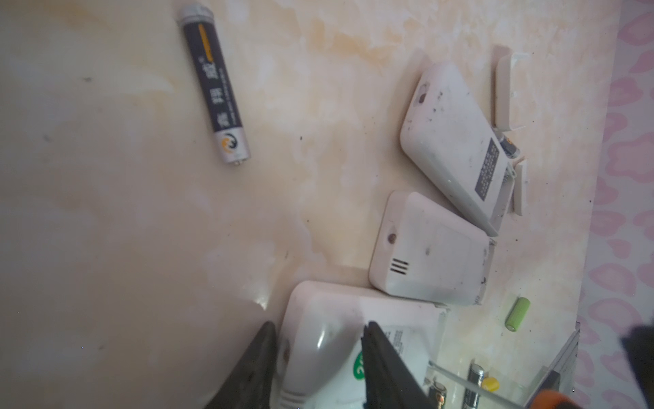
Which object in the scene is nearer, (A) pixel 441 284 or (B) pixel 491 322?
(A) pixel 441 284

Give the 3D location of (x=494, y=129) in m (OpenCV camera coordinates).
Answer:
(0.150, -0.060, 0.194)

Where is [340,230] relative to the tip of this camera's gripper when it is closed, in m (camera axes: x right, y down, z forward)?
(0.012, -0.039, 0.020)

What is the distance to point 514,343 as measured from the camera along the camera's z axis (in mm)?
277

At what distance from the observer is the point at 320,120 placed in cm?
10.1

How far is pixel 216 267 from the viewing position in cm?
8.4

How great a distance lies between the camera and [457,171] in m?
0.135

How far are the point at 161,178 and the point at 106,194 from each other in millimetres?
14

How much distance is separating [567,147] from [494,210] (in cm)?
26.6

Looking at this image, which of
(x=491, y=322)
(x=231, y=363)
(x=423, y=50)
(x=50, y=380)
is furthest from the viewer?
(x=491, y=322)

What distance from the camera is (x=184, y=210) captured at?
0.076 metres

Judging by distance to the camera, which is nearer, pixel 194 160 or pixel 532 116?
pixel 194 160

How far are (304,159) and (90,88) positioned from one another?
0.068 metres

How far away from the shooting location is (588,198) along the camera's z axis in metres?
0.433

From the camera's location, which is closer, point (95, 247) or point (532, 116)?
point (95, 247)

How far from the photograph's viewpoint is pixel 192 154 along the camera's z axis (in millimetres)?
76

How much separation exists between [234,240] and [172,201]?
0.024 meters

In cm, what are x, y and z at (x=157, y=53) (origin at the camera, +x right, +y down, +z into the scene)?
(-4.8, -4.2, 6.9)

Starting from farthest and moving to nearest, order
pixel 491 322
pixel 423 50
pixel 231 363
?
pixel 491 322
pixel 423 50
pixel 231 363

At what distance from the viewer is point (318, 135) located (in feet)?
0.334

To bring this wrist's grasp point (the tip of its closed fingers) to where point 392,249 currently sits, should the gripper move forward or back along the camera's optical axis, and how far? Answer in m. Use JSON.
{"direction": "forward", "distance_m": 0.023}

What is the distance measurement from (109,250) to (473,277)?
7.63 inches

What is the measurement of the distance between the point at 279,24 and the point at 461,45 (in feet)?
0.447

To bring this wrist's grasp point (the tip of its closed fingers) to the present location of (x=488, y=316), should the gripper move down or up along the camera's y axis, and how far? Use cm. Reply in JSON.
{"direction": "down", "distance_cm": 5.3}

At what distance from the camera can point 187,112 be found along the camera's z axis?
74mm

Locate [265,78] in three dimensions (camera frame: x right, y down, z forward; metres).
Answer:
(-0.020, -0.045, 0.087)

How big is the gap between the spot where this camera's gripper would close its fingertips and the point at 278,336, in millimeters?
17
